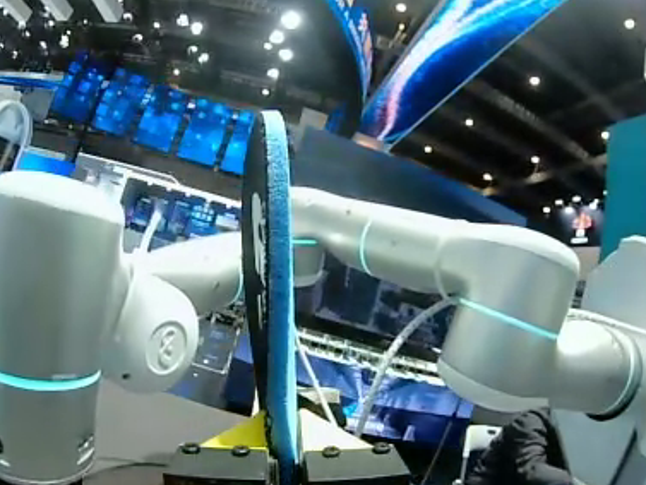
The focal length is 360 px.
The distance between the lens and the surface at <557, 158> is 5.74 m.
The surface at <502, 117> is at a depth of 5.48 m.
The surface at <151, 220> appears at a camera distance of 5.70 m.
The distance between the lens and the surface at <43, 275> is 0.14 m.
In this image, the depth of the surface at <237, 100> is roughly 6.38 m.
The camera is separated from the surface at <158, 216> by 5.73 m.
